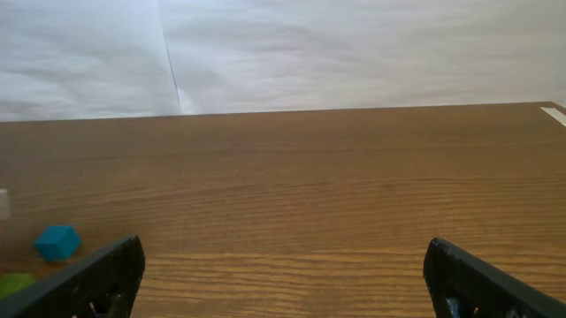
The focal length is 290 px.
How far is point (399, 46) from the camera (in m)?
0.556
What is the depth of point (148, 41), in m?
0.562
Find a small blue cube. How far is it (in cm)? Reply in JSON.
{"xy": [57, 243], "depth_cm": 30.7}
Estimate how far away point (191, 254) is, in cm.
31.4
